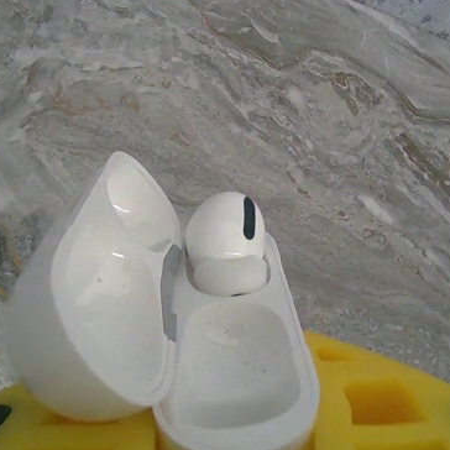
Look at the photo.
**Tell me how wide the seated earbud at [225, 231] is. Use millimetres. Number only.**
13

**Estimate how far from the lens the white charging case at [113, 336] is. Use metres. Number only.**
0.058

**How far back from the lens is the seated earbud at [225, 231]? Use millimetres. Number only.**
82

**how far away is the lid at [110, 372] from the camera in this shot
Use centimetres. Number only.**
5.5

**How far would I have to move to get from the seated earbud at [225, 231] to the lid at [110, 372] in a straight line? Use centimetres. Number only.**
3.3

